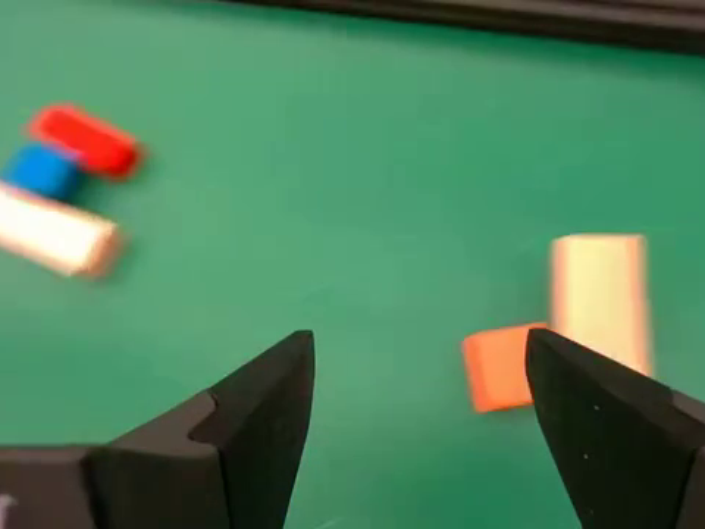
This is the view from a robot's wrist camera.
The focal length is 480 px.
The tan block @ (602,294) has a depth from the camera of 18 centimeters.
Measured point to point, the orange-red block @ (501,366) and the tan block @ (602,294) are 5 centimeters apart.
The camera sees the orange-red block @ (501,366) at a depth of 19 centimeters.
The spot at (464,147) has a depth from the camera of 25 centimeters.
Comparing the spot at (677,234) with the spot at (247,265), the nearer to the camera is the spot at (677,234).
